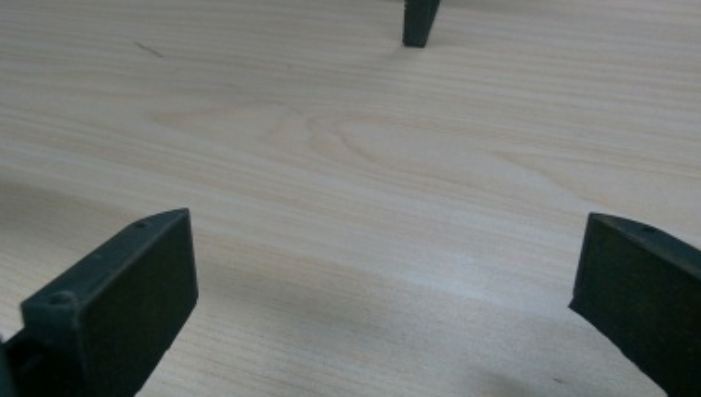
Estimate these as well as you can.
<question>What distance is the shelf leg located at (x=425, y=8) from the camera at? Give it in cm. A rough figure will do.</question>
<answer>31 centimeters</answer>
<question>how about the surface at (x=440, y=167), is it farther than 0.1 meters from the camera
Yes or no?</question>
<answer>yes</answer>
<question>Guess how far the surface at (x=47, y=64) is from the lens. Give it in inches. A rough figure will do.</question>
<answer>13 inches</answer>
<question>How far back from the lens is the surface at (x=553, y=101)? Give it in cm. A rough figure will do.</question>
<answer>27 centimeters</answer>
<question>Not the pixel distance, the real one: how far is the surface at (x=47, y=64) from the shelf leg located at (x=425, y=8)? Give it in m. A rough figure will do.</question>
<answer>0.31 meters</answer>
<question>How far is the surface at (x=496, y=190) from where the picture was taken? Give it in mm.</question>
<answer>220 millimeters</answer>
